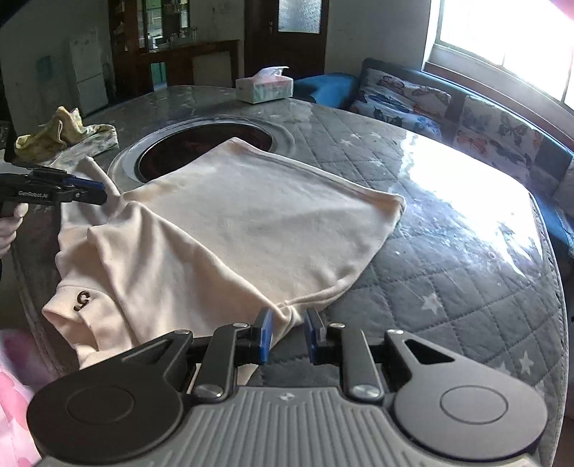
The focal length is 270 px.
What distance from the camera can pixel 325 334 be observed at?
0.096 meters

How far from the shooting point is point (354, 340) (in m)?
0.083

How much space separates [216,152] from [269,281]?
0.249 metres

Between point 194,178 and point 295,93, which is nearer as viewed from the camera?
point 194,178

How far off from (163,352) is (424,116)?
6.033 ft

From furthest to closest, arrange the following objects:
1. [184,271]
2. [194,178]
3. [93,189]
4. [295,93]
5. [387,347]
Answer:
1. [295,93]
2. [194,178]
3. [93,189]
4. [184,271]
5. [387,347]

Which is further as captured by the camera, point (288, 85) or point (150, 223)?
point (288, 85)

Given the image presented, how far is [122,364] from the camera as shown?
2.37 inches

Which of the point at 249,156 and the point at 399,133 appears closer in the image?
the point at 249,156

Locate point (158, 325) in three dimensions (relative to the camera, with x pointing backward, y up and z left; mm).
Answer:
(-178, -57, 96)

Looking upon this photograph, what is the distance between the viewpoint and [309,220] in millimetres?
275

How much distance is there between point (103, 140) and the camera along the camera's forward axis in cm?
44.3

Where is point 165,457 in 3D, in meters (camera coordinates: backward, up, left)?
(-0.034, -0.038, 0.022)

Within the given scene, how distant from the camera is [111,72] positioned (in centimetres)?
295.1

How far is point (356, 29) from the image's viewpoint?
4.782 ft

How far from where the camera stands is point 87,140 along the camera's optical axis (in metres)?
0.458

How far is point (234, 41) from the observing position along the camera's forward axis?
1.978 m

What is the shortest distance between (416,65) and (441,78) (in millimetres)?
202

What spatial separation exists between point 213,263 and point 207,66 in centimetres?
296.9

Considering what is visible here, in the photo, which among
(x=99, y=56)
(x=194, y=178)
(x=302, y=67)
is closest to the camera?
(x=194, y=178)

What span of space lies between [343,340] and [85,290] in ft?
0.752

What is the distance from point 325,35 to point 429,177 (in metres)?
2.016

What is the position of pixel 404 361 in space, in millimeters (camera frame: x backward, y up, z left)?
(-68, -33, -34)
